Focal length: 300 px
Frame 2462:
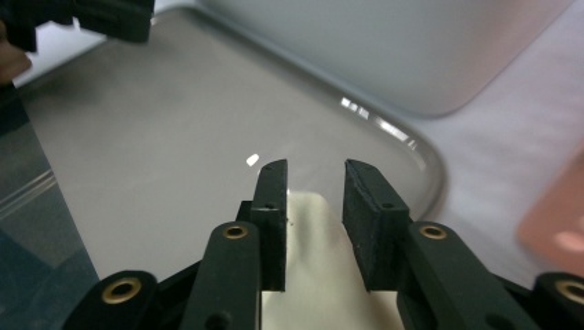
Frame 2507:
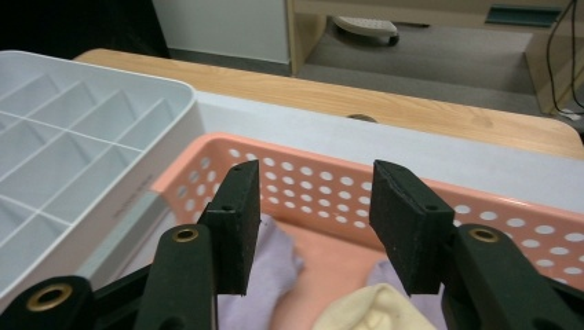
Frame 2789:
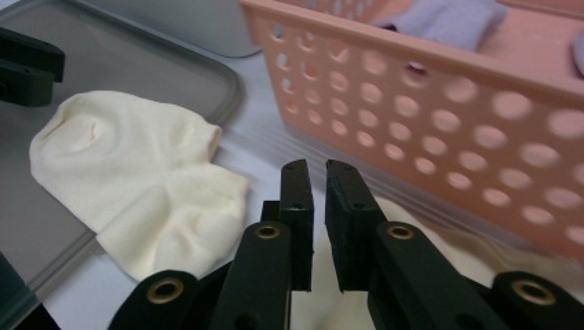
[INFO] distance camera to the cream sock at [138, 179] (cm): 15.7
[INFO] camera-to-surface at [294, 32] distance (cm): 11.9
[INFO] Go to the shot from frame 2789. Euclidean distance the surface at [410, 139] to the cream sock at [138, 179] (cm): 13.6
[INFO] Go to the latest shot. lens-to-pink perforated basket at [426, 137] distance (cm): 12.0
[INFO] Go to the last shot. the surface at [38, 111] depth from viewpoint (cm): 21.7
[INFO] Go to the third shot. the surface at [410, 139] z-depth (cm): 12.6
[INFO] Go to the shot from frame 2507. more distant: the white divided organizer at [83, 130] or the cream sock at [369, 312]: white divided organizer
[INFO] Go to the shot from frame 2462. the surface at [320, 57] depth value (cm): 20.1
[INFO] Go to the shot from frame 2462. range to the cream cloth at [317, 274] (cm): 9.8
